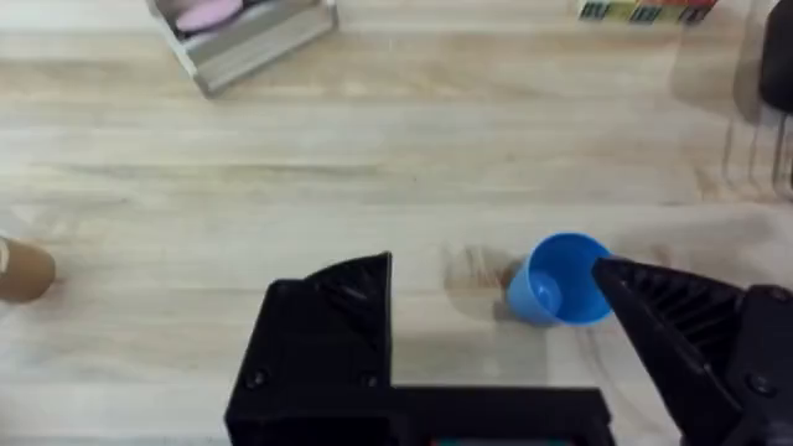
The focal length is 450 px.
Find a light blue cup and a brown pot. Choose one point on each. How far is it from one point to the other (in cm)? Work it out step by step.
Light blue cup: pixel (559, 279), depth ≈ 45.1 cm
Brown pot: pixel (19, 269), depth ≈ 42.6 cm
Difference across the image ≈ 52.0 cm
Depth difference = 45.1 − 42.6 = 2.5 cm
Straight-line distance = √(difference across the image² + depth difference²) = √(52.0² + 2.5²) = 52.1 cm
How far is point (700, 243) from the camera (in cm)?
47.8
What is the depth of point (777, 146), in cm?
51.2
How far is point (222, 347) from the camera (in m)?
0.450
